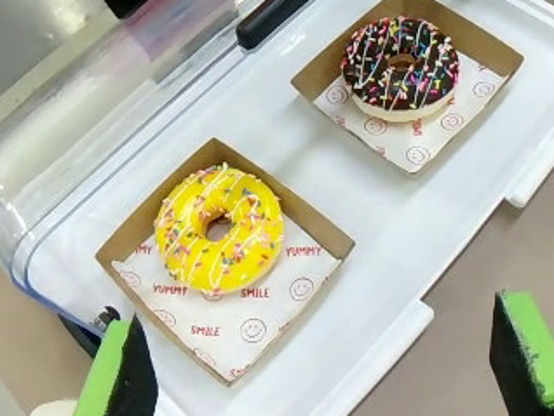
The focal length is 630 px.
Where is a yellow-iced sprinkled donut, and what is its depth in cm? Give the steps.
Pixel: (227, 265)
Opposite edges: (161, 250), (280, 210)
Apparent size = sqrt((280 - 161)**2 + (250 - 210)**2) = 126 px
Real size ~ 9.0 cm
Depth = focal length * real size / apparent size = 630 * 9.0 / 126 = 45.0 cm
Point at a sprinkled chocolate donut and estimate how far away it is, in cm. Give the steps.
Pixel: (398, 61)
Opposite edges: (342, 68), (457, 68)
Apparent size = 457 - 342 = 115 px
Real size ~ 9.0 cm
Depth = focal length * real size / apparent size = 630 * 9.0 / 115 = 49.3 cm
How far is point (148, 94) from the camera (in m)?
0.32
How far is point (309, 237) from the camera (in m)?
0.45
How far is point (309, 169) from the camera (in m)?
0.49
